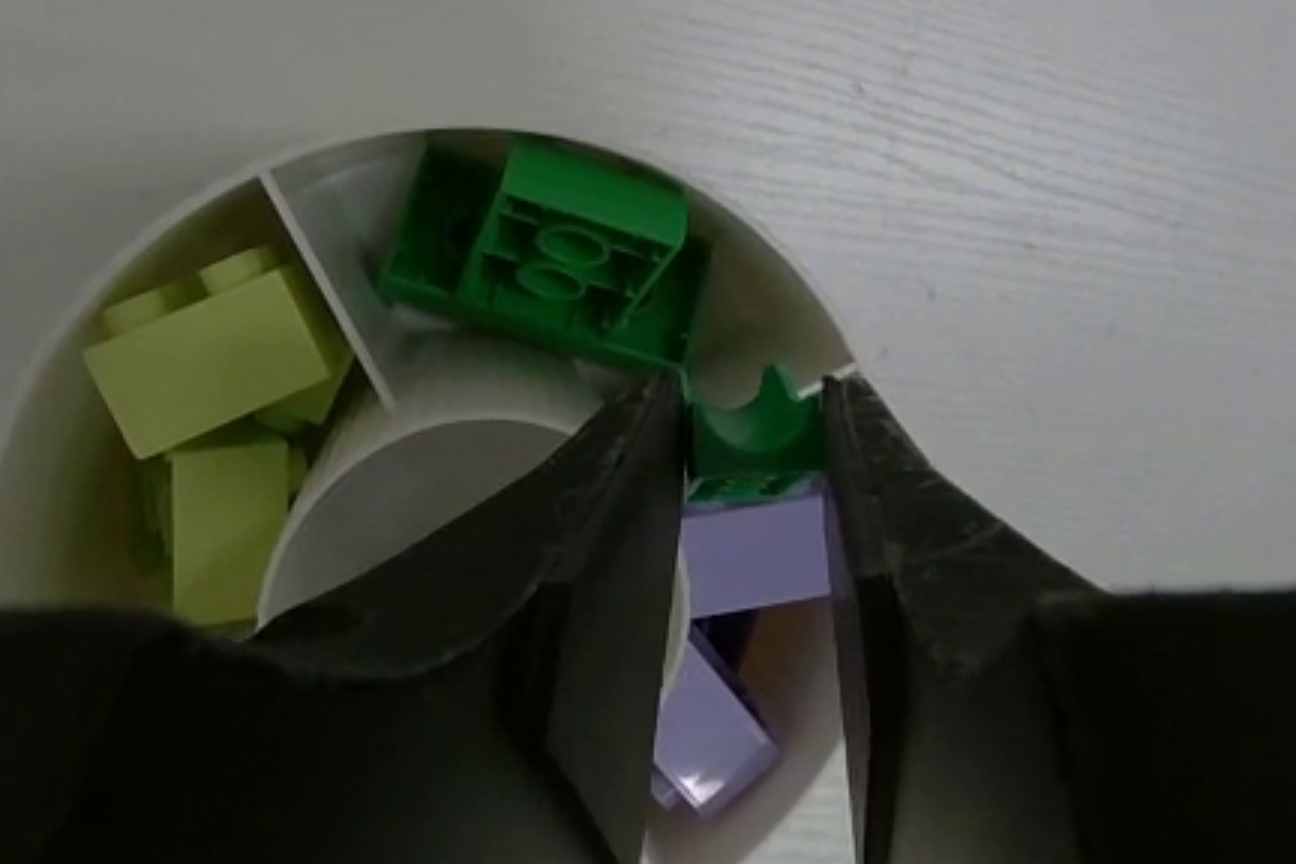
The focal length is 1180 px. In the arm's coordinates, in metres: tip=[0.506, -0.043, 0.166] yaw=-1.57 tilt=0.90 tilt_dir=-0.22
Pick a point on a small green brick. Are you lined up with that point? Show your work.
Small green brick: at (757, 430)
Where the gripper would land if lowered straight down: (745, 399)
Gap right in the picture ≈ -0.001 m
Gap up in the picture ≈ -0.003 m
Picture right, in the arm's axes = (cos(yaw), sin(yaw)) = (cos(-1.57), sin(-1.57)) = (0.001, -1.000)
Picture up, in the arm's axes = (-sin(yaw), cos(yaw)) = (1.000, 0.001)
Move = gap right × picture right + gap up × picture up = -0.001 × (0.001, -1.000) + (-0.003) × (1.000, 0.001) = (-0.003, 0.001) m
New position = tip + move = (0.506, -0.043) + (-0.003, 0.001) = (0.503, -0.042) m
Length of the move = √((-0.003)² + 0.001²) = 0.003 m
Lined up (within 0.02 m)? 0.003 < 0.02, so yes
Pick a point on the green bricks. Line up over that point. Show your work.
Green bricks: at (544, 250)
Where the gripper would land if lowered straight down: (745, 399)
Gap right in the picture ≈ -0.021 m
Gap up in the picture ≈ 0.019 m
Picture right, in the arm's axes = (cos(yaw), sin(yaw)) = (cos(-1.57), sin(-1.57)) = (0.001, -1.000)
Picture up, in the arm's axes = (-sin(yaw), cos(yaw)) = (1.000, 0.001)
Move = gap right × picture right + gap up × picture up = -0.021 × (0.001, -1.000) + 0.019 × (1.000, 0.001) = (0.019, 0.021) m
New position = tip + move = (0.506, -0.043) + (0.019, 0.021) = (0.525, -0.022) m
Length of the move = √(0.019² + 0.021²) = 0.028 m
Lined up before moving (within 0.02 m)? 0.028 ≥ 0.02, so no
